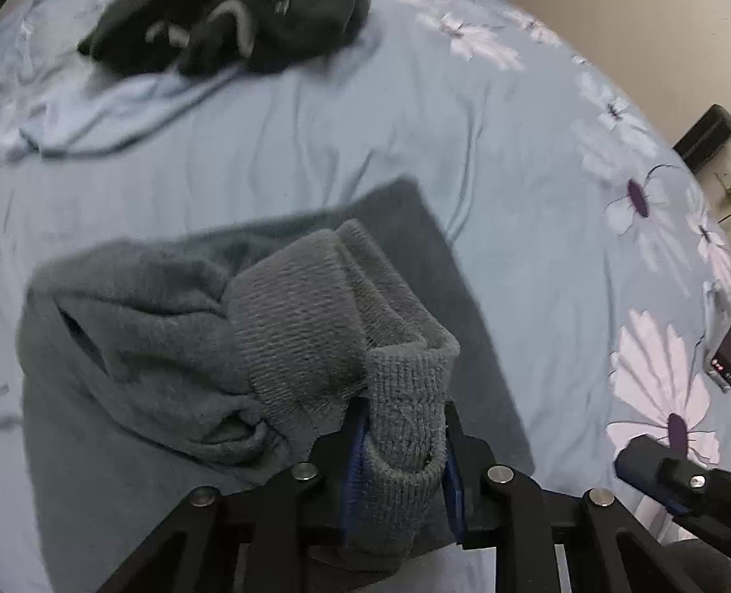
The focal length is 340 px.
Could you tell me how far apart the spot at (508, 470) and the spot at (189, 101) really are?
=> 32.4 centimeters
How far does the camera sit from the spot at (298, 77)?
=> 23.9 centimeters
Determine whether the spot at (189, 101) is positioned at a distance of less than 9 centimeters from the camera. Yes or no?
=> no
